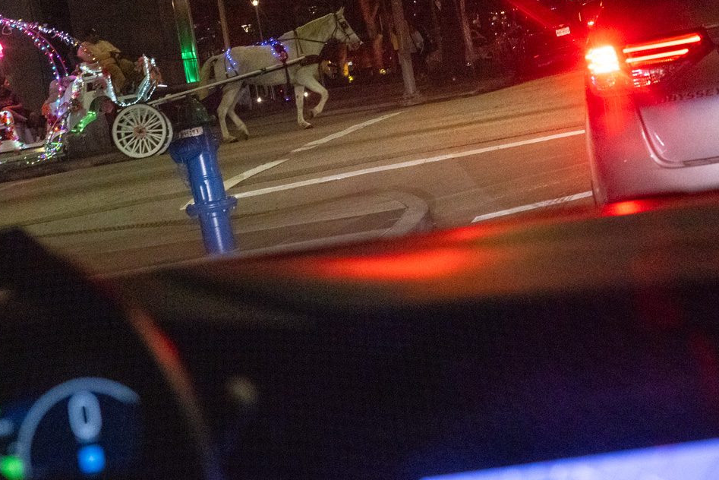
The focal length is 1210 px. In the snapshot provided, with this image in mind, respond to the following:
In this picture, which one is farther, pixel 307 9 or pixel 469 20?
pixel 307 9

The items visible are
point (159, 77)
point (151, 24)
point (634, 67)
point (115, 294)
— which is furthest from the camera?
point (151, 24)

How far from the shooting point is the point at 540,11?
28273 mm

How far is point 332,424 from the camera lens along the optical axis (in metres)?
2.04

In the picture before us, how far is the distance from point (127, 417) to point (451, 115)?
1390 cm

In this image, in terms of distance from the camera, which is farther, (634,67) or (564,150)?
(564,150)

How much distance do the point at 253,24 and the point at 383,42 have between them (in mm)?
12226

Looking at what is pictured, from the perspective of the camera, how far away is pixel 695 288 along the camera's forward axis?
2.27 m

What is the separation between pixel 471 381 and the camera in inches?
83.5

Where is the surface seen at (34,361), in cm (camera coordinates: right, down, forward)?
(-45, 17, 166)

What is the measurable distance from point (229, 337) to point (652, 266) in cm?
84

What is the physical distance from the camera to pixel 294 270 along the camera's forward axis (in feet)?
8.14

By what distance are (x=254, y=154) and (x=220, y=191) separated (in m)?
8.77

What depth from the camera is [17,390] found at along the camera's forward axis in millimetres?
1636

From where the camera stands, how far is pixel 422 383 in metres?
2.11

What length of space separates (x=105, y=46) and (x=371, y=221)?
10437mm

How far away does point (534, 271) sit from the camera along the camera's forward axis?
2.40m

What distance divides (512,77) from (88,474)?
21.2 m

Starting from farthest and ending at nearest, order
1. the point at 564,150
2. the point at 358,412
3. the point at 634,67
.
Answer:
1. the point at 564,150
2. the point at 634,67
3. the point at 358,412

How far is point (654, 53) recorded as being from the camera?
387 centimetres

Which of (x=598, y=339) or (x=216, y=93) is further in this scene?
(x=216, y=93)

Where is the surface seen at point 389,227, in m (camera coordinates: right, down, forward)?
(0.15, -0.07, 6.36)

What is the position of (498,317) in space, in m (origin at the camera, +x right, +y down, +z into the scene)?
(0.25, 0.14, 2.22)
